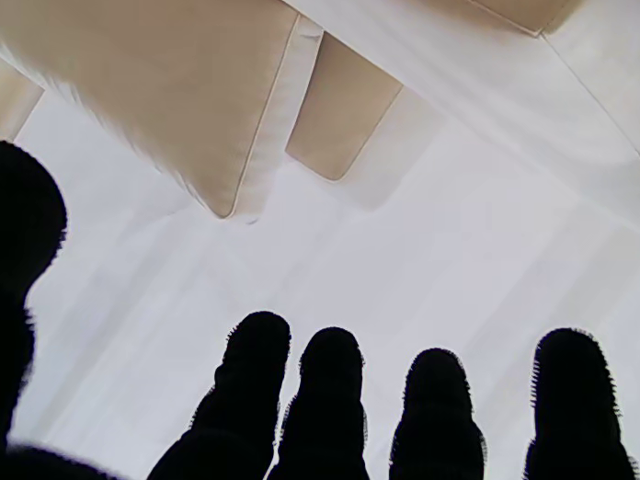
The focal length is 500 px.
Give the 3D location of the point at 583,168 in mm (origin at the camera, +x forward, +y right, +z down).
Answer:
(485, 240, -67)

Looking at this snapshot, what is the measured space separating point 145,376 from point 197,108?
1.025 feet

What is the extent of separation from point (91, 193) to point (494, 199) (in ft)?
1.40

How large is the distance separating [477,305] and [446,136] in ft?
0.55

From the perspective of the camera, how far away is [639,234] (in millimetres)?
486

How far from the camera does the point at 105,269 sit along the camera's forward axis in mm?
560

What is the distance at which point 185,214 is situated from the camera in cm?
53.9

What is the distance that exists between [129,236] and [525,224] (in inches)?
16.24

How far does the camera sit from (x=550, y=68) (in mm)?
470

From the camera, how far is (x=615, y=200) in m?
0.48

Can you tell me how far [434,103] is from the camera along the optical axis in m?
0.49

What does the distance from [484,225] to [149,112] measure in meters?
0.36

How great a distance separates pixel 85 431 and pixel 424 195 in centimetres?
47.9

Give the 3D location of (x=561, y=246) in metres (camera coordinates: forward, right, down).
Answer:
(0.497, 0.224, 0.005)

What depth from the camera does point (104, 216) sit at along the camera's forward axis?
0.55m

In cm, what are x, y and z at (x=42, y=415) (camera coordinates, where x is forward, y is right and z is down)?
(59.5, -34.0, 21.4)

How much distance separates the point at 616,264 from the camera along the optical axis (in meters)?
0.49

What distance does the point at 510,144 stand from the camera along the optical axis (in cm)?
48.9
